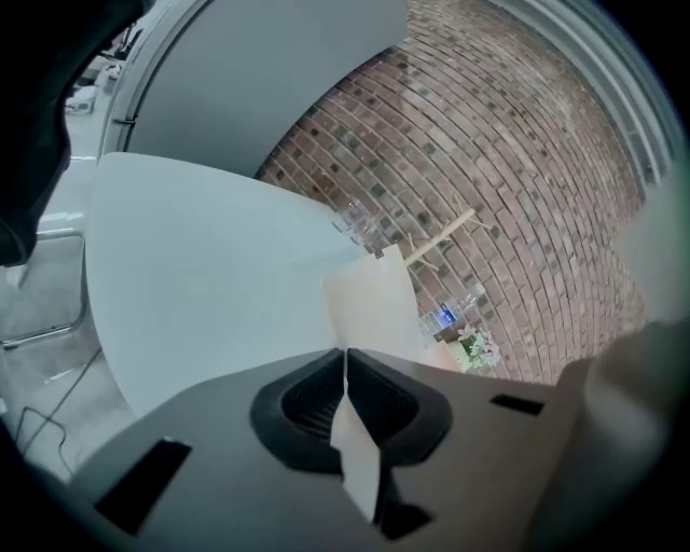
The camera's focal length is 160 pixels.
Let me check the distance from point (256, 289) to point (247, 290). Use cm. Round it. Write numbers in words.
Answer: one centimetre
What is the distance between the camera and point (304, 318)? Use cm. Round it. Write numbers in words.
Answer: seventeen centimetres
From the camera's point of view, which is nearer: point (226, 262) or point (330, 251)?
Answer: point (226, 262)
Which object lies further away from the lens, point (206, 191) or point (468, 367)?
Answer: point (468, 367)
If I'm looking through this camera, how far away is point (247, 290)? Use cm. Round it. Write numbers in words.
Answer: fourteen centimetres
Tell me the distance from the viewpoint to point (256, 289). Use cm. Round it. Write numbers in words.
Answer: fifteen centimetres
